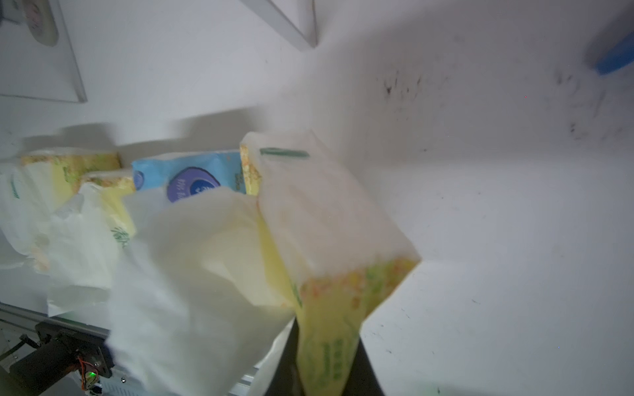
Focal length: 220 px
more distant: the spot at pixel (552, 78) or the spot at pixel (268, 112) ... the spot at pixel (268, 112)
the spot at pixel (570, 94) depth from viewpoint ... 133 millimetres
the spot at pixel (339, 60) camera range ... 166 millimetres
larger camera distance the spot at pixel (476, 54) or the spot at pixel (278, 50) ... the spot at pixel (278, 50)
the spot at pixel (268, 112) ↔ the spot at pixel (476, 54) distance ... 152 millimetres
